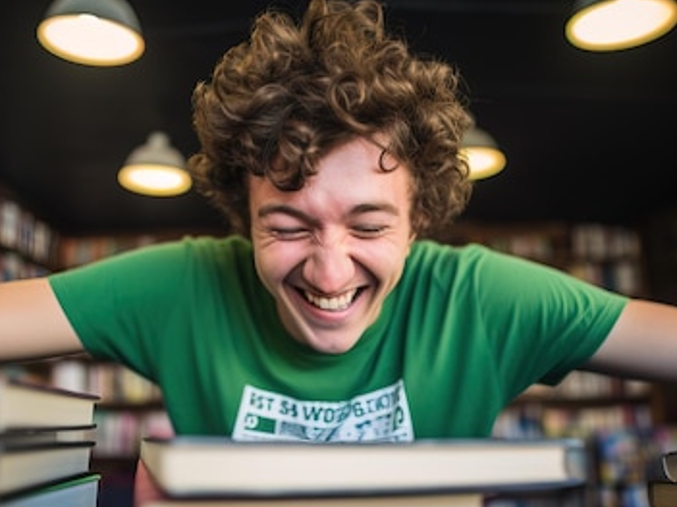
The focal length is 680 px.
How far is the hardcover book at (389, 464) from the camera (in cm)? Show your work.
Opposite edges: (142, 466), (585, 466)
Physical size ≈ 22.6 cm
Apparent size = 585 - 142 = 443 px
Depth = focal length * physical size / apparent size = 680 * 22.6 / 443 = 34.7 cm
